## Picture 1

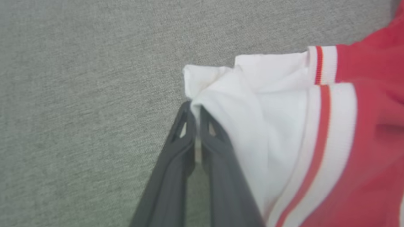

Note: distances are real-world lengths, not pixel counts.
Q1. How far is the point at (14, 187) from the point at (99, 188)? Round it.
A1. 5 cm

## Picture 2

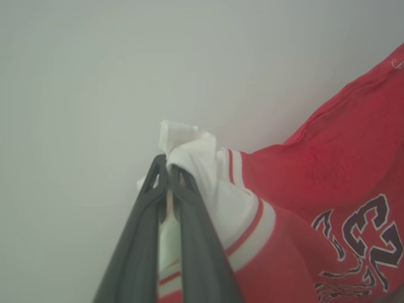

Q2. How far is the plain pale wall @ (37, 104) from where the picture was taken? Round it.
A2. 21 cm

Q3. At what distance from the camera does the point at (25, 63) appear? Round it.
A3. 20 cm

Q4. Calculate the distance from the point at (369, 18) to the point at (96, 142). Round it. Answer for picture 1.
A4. 21 cm

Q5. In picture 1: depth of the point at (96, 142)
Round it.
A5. 13 cm

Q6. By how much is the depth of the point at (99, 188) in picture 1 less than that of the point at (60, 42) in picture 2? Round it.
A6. 9 cm

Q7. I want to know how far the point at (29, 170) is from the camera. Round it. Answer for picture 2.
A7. 22 cm

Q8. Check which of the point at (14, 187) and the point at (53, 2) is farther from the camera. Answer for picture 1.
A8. the point at (53, 2)

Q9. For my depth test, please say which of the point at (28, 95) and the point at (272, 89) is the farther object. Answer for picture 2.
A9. the point at (272, 89)

